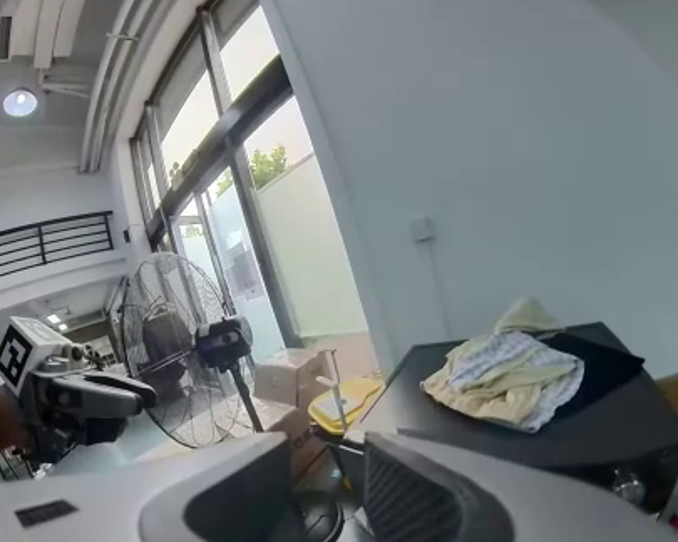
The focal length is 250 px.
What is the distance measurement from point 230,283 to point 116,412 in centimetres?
250.7

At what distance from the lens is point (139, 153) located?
3.71 m

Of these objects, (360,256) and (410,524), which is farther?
(360,256)

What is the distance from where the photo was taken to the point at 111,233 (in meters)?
4.14

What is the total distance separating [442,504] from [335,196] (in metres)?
1.25

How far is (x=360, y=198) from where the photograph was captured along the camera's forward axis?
1.17 meters

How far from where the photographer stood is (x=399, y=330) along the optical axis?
1.16 meters

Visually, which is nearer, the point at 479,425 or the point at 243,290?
the point at 479,425

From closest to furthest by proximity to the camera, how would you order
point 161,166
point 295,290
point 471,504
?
point 471,504, point 295,290, point 161,166

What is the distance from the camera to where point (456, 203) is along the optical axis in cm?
94.3

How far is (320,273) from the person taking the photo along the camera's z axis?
6.051ft

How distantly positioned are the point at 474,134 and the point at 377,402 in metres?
0.98

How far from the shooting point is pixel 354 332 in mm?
1755

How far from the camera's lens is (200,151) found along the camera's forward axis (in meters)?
2.27

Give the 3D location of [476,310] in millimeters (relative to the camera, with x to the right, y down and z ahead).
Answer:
(554, 145, 947)

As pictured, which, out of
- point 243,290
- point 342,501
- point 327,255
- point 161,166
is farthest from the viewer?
point 161,166

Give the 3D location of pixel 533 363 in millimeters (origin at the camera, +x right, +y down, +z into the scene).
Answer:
(389, 170, 412)

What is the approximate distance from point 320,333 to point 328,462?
37.85 inches

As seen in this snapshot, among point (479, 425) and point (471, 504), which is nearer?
point (471, 504)

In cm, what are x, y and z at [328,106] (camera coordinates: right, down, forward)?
(-4.2, -82.5, 118.2)

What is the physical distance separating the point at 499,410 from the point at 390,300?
830 millimetres

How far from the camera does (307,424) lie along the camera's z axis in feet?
4.46

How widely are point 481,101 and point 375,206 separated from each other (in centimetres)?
60.2
